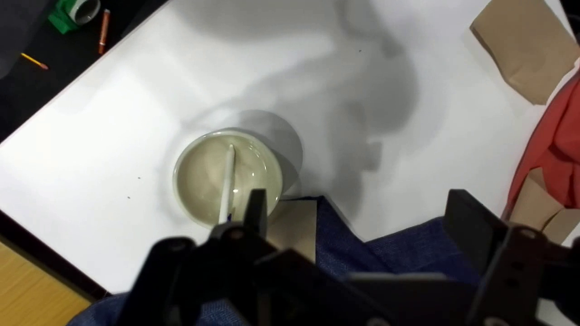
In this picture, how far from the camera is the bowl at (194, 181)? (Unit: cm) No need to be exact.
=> 40 centimetres.
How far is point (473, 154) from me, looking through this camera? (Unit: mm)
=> 520 millimetres.
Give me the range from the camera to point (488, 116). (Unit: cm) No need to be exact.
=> 50 centimetres.
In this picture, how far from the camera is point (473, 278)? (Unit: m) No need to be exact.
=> 0.59 metres.
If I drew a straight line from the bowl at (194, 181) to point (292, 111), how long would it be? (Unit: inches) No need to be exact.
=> 6 inches.
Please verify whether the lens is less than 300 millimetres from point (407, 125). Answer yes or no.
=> No.
